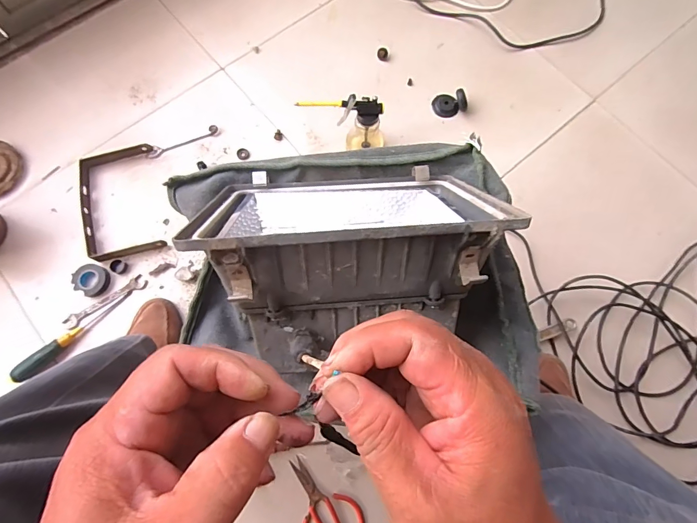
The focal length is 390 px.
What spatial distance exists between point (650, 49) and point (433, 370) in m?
1.12

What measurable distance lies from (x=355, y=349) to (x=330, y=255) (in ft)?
0.46

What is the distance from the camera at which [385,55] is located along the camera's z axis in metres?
0.86

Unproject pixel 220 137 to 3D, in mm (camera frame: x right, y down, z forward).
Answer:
(-264, -256, 808)

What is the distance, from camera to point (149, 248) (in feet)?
2.50

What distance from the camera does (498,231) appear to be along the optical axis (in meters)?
0.28

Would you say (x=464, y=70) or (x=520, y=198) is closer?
(x=520, y=198)

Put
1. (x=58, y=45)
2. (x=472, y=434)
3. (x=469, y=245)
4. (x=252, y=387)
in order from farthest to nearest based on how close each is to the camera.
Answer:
(x=58, y=45)
(x=469, y=245)
(x=252, y=387)
(x=472, y=434)

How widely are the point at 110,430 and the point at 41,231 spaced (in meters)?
0.79

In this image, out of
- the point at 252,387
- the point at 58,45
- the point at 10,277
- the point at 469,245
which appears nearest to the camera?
the point at 252,387

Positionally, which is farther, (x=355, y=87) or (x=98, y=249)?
(x=355, y=87)

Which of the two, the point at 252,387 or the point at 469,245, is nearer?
the point at 252,387

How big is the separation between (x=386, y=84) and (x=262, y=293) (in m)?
0.69

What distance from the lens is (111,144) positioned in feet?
2.59

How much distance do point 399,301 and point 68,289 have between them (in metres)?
0.68

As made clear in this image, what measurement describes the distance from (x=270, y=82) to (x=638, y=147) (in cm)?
78.5

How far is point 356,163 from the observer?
0.44m

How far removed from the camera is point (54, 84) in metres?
0.81

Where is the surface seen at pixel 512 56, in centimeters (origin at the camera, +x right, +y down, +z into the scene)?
(37.2, -46.5, 88.5)

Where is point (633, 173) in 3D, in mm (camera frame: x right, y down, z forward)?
(577, -179, 791)

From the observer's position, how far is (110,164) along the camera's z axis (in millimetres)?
782

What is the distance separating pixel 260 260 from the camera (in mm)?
296

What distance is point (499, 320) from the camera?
1.390 feet
